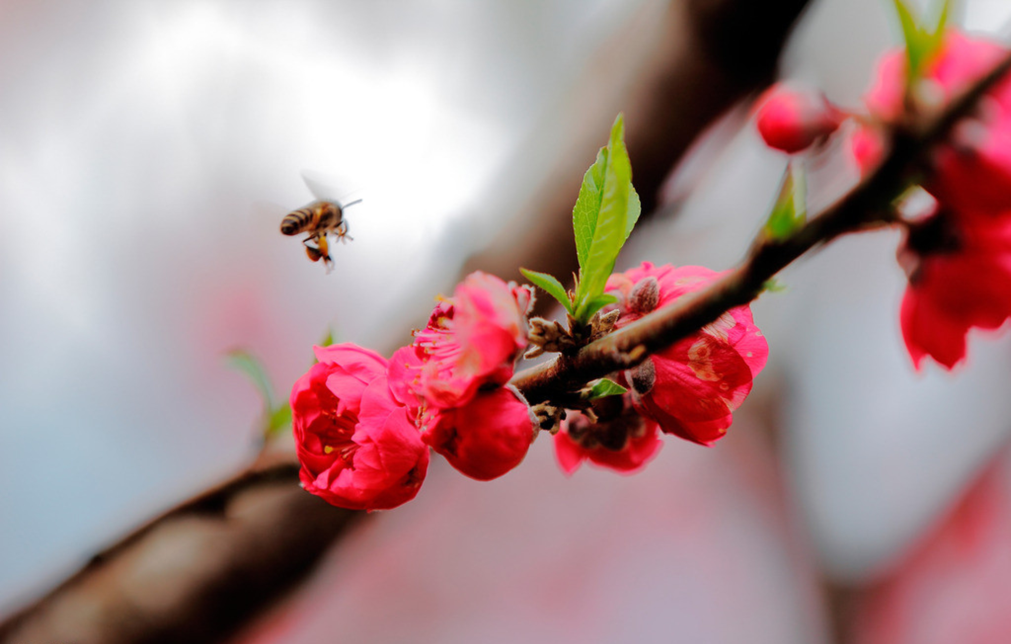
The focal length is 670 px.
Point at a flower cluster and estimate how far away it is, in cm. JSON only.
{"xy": [489, 413], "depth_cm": 11.4}
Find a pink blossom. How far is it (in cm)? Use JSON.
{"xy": [694, 359], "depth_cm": 12.2}
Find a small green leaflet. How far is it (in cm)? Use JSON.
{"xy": [603, 220], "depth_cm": 11.7}
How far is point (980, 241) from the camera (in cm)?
9.8
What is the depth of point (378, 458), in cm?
11.9
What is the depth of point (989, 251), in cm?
9.7
